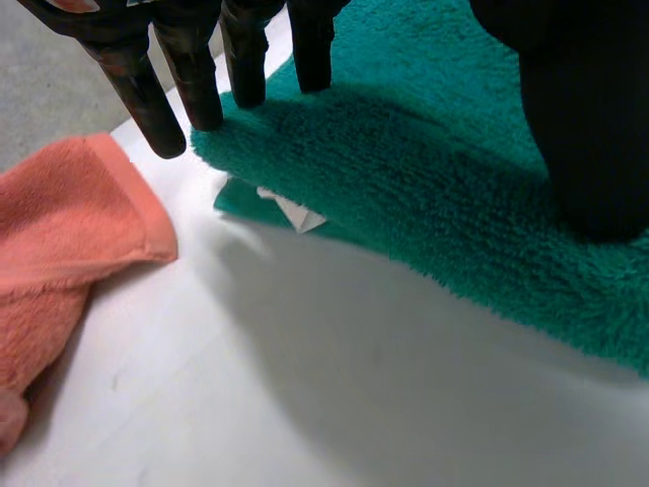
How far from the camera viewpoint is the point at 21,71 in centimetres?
50.4

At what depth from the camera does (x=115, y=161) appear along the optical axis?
0.801 ft

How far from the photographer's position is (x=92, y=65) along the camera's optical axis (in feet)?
1.78

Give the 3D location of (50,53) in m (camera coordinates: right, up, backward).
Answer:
(-0.359, 0.252, -0.514)

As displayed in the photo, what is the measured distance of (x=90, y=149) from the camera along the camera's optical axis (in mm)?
243

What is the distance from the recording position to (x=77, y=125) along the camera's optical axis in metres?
0.56

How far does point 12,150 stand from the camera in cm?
52.4

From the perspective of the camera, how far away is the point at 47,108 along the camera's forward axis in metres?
0.53

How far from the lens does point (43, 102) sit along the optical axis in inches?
20.70

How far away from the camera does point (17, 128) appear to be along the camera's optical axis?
20.44 inches
